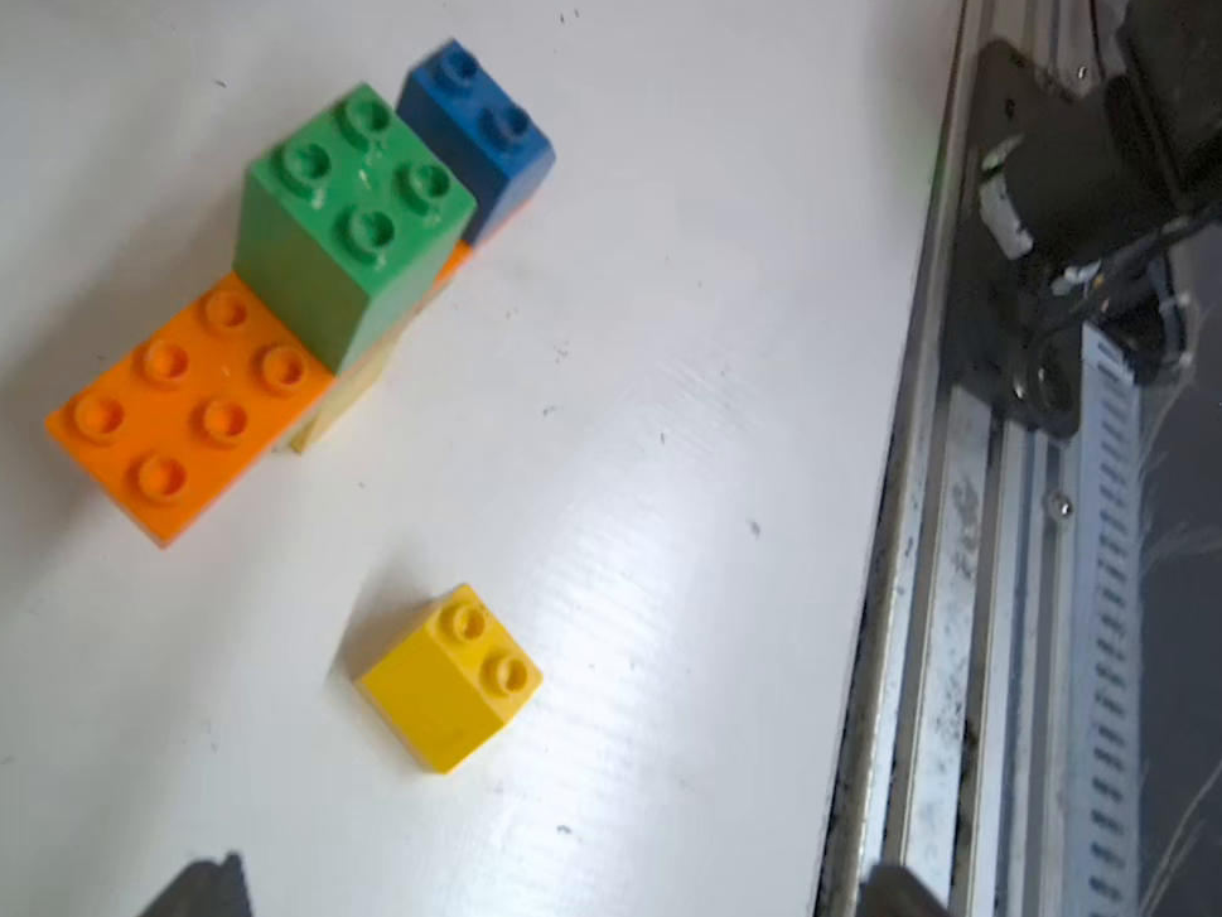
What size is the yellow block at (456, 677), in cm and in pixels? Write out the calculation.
Physical size: about 3.7 cm
Edges: (395, 728), (508, 634)
Size in the image = sqrt((508 - 395)^2 + (728 - 634)^2) = 147 px
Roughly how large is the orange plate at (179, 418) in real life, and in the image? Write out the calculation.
Physical size: about 4.7 cm
Edges: (103, 486), (278, 319)
Size in the image = sqrt((278 - 103)^2 + (486 - 319)^2) = 242 px
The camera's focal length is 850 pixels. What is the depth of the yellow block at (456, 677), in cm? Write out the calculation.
Depth = focal length * physical size / size in the image = 850 * 3.7 / 147 = 21.4 cm
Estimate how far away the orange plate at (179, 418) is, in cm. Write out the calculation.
Depth = focal length * physical size / size in the image = 850 * 4.7 / 242 = 16.5 cm
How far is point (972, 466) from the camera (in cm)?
34.1
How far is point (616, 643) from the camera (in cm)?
25.8
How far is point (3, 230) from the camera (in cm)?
21.9
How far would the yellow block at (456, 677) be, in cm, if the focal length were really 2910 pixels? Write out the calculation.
Depth = focal length * physical size / size in the image = 2910 * 3.7 / 147 = 73.2 cm
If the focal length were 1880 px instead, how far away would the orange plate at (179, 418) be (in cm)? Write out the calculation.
Depth = focal length * physical size / size in the image = 1880 * 4.7 / 242 = 36.5 cm
